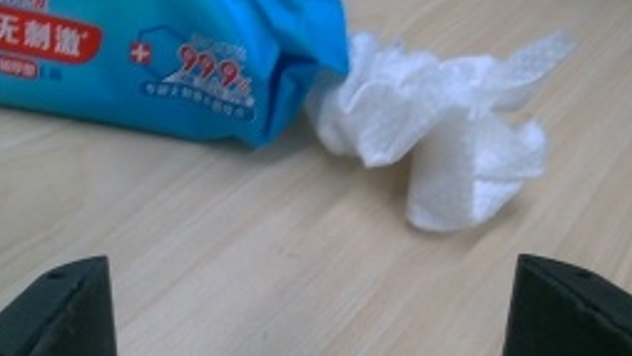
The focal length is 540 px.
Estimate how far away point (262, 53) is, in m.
0.173
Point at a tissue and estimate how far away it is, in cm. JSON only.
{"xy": [454, 130], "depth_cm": 16.5}
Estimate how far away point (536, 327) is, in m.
0.088
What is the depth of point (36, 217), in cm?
16.9
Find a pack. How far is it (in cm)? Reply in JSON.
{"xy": [38, 31], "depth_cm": 17.2}
